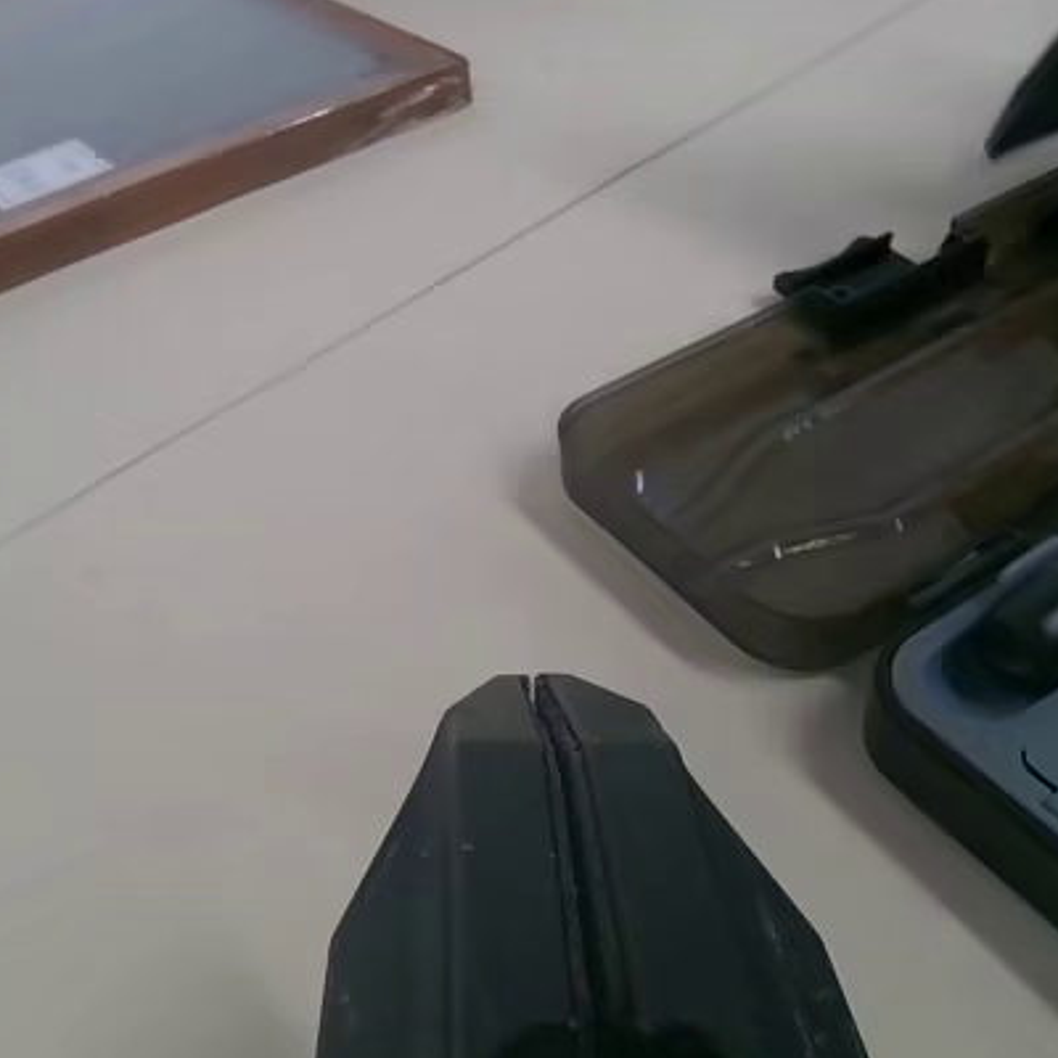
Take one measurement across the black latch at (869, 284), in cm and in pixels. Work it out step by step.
True size ≈ 4.8 cm
Edges: (803, 314), (976, 236)
Size in pixels = √((976 - 803)² + (314 - 236)²) = 190 px
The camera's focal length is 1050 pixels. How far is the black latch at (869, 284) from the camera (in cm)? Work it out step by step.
Distance = focal length · true size / size in pixels = 1050 · 4.8 / 190 = 26.5 cm
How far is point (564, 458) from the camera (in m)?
0.23
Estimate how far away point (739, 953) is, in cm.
6.2
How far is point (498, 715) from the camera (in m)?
0.08
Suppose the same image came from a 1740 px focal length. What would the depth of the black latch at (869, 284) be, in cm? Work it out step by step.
Distance = focal length · true size / size in pixels = 1740 · 4.8 / 190 = 44.0 cm
